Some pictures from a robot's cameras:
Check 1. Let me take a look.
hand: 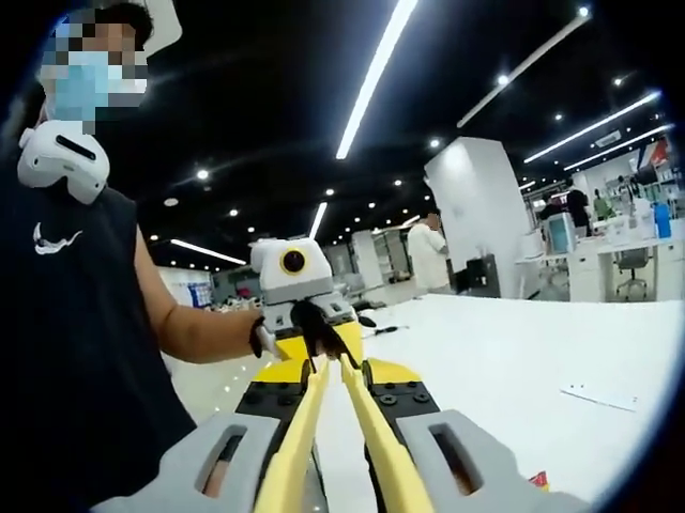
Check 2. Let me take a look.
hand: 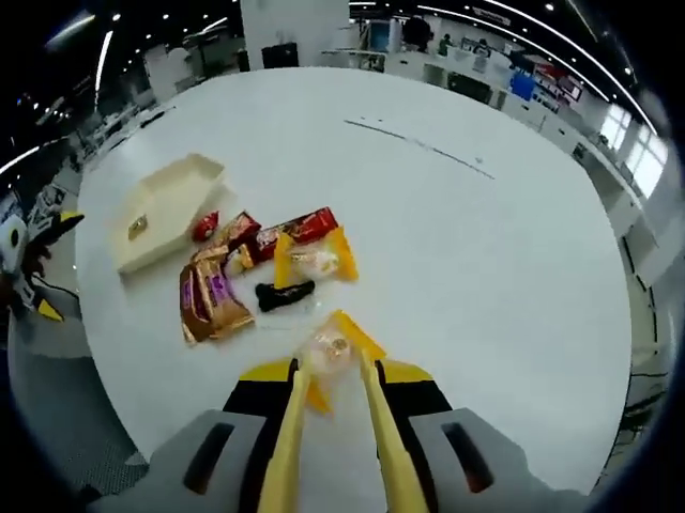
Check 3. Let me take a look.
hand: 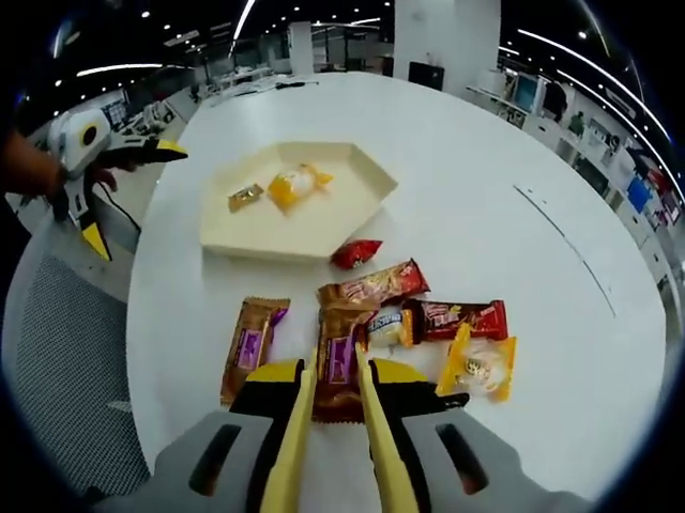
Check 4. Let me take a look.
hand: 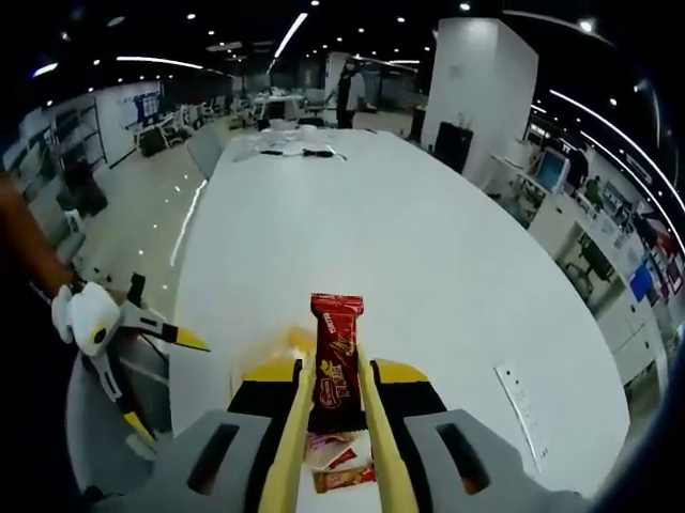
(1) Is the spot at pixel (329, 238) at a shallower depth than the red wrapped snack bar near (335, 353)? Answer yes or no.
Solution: No.
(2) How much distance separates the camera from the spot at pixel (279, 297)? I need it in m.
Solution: Approx. 0.42m.
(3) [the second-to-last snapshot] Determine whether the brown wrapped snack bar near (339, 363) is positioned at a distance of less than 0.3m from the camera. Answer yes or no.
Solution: Yes.
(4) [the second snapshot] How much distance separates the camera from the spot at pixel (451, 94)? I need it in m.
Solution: Approx. 0.57m.
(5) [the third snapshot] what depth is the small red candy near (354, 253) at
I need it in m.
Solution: Approx. 0.18m.
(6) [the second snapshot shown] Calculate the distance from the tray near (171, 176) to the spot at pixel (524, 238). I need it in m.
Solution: Approx. 0.54m.
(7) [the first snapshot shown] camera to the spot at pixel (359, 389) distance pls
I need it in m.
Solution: Approx. 0.08m.
